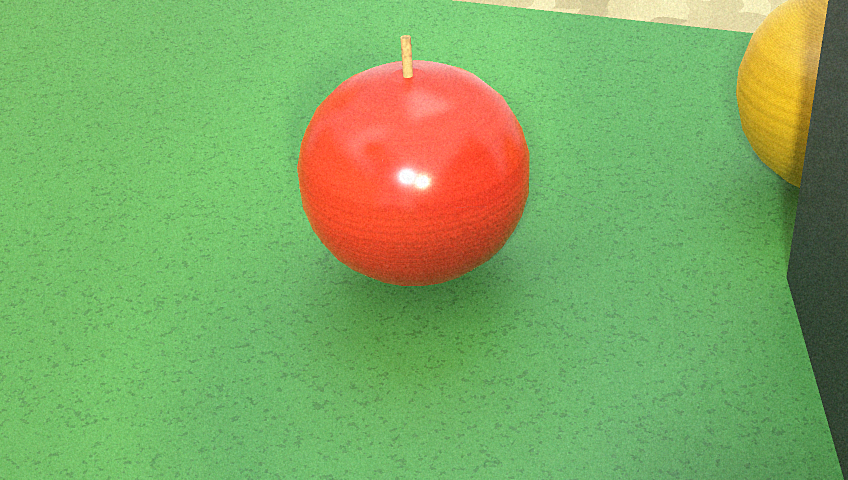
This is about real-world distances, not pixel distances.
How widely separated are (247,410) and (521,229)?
98 mm

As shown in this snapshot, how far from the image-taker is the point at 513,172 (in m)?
0.283

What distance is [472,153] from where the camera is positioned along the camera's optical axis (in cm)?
27.4

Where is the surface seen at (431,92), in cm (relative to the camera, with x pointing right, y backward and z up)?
(0.2, -27.9, 3.5)

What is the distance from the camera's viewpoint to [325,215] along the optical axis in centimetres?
28.3

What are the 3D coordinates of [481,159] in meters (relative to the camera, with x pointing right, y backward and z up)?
(0.014, -0.275, 0.019)

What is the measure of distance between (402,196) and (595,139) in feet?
0.373

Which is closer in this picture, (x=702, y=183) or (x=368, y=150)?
(x=368, y=150)

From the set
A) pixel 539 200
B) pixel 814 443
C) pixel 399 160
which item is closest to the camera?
pixel 814 443

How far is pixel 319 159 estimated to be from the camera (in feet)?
0.921

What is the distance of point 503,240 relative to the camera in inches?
11.45

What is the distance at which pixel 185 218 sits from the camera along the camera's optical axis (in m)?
0.339

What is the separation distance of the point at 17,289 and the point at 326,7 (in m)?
0.200

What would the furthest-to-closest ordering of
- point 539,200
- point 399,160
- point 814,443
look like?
point 539,200
point 399,160
point 814,443

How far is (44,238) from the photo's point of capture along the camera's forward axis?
1.094ft

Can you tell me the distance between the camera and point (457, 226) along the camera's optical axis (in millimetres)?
276

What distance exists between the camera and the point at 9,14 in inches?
18.81

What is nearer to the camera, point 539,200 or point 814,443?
point 814,443

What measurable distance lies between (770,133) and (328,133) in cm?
12.1

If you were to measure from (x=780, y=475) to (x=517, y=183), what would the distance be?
0.092 metres

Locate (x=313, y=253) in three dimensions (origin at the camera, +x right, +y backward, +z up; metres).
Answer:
(-0.030, -0.320, -0.004)

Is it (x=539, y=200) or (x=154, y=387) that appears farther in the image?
(x=539, y=200)

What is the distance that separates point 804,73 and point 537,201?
8.2 cm
